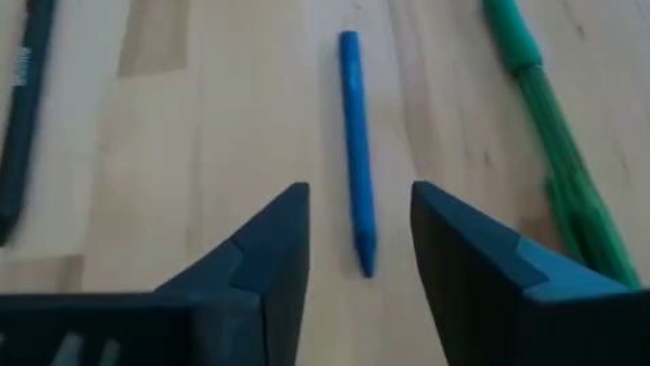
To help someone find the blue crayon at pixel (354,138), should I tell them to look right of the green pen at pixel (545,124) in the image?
no
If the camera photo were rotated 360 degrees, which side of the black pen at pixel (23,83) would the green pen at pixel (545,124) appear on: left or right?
right
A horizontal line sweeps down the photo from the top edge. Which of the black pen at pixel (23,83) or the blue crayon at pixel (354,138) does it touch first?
the black pen
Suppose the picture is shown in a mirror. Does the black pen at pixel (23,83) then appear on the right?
yes
